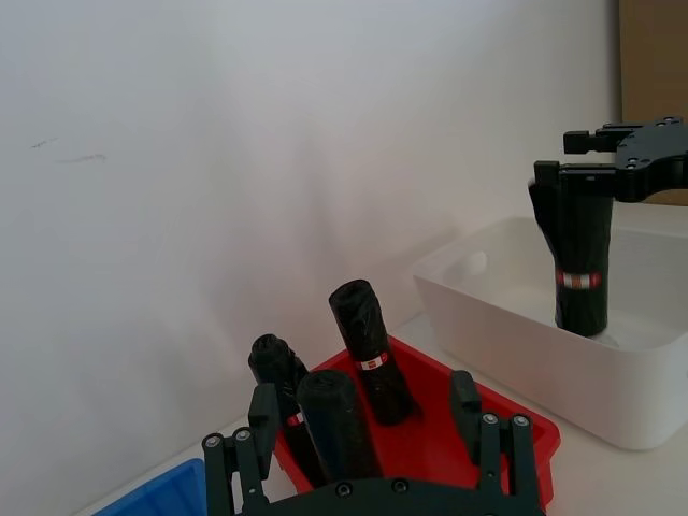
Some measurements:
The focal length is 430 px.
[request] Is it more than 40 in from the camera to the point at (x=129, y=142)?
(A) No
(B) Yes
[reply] (A) No
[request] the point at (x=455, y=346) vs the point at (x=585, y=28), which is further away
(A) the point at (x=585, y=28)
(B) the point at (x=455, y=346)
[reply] (A) the point at (x=585, y=28)
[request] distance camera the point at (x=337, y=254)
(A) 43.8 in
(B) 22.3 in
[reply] (B) 22.3 in
